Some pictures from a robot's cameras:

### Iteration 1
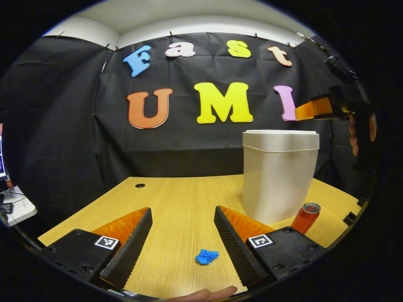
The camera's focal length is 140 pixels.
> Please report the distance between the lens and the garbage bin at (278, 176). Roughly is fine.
26 centimetres from the camera.

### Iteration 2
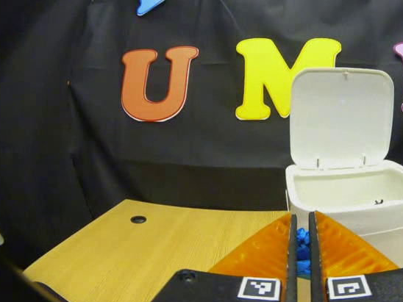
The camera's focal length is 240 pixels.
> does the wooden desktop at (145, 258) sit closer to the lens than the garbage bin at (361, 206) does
no
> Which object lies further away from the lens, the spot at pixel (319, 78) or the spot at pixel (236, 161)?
The spot at pixel (236, 161) is farther.

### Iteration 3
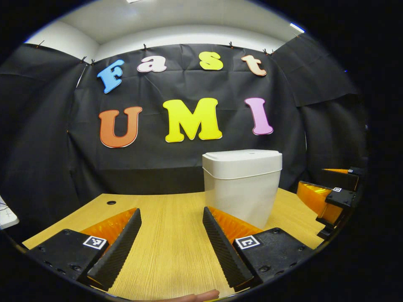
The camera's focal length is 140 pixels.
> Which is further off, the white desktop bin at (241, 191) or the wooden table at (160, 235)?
That's the wooden table.
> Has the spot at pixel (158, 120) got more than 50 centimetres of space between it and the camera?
yes
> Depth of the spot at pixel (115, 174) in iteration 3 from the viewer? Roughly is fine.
The depth is 64 centimetres.
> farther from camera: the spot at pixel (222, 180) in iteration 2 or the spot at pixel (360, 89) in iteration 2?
I think the spot at pixel (222, 180) in iteration 2.
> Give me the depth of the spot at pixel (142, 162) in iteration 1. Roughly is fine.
Depth: 71 centimetres.
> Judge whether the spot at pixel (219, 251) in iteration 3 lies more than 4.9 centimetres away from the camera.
yes
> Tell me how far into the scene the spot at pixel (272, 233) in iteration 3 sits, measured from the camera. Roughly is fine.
7 centimetres, roughly.
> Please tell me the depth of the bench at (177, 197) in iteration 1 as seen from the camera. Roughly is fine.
I'd say 47 centimetres.
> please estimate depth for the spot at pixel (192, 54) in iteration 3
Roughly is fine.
Looks like 77 centimetres.
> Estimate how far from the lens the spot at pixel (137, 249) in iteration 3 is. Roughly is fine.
Approximately 23 centimetres.
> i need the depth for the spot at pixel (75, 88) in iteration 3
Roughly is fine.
It's 52 centimetres away.
